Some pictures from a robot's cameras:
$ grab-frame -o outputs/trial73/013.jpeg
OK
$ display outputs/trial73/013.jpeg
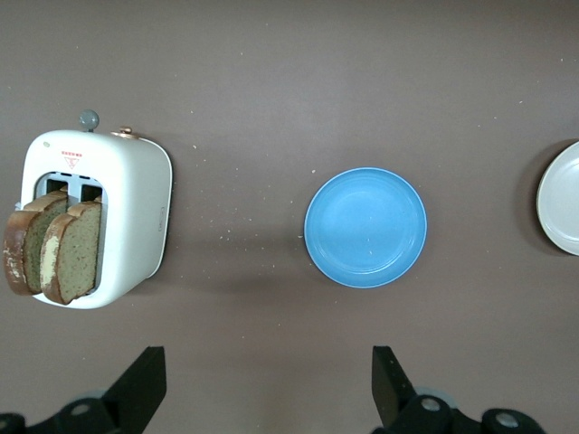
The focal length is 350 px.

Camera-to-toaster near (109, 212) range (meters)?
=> around 0.418 meters
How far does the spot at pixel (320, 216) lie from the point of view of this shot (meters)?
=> around 0.577 meters
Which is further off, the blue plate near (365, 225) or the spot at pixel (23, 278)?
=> the blue plate near (365, 225)
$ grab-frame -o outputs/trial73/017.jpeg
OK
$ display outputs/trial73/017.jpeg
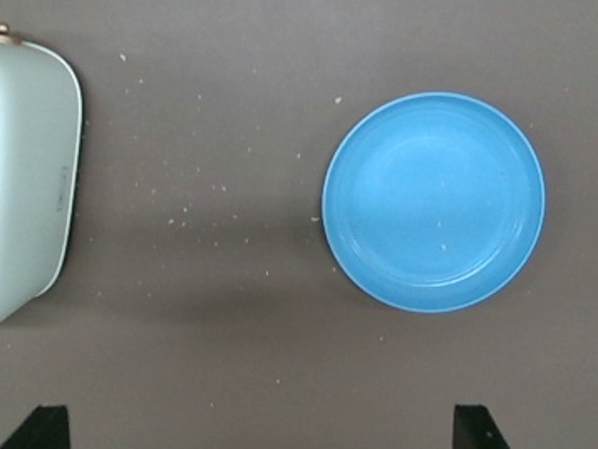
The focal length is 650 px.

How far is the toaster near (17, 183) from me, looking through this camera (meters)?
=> around 0.462 meters
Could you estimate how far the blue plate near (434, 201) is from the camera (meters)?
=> around 0.593 meters
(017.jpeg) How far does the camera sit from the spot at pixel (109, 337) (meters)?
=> around 0.626 meters
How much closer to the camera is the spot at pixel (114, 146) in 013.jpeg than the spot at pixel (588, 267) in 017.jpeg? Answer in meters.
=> 0.194 meters
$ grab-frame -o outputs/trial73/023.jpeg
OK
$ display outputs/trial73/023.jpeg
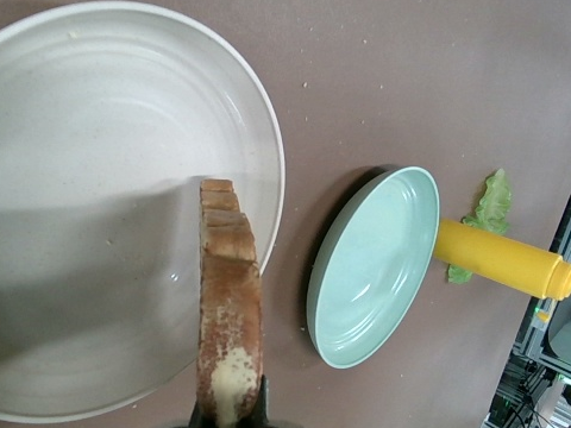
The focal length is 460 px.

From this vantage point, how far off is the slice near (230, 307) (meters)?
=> around 0.125 meters
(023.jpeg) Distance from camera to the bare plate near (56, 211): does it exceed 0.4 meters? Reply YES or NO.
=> NO
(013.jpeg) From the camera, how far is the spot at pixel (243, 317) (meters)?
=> around 0.613 meters
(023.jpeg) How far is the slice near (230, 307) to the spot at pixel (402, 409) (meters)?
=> around 0.704 meters
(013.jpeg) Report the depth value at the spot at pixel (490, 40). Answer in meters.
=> around 0.542 meters
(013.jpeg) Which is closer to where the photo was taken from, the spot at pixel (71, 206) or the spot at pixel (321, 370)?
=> the spot at pixel (71, 206)
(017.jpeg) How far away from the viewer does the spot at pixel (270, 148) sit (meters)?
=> around 0.588 meters
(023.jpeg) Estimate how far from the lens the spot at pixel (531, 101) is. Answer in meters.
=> around 0.716 meters
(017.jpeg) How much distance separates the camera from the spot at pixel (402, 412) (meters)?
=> around 0.643 meters
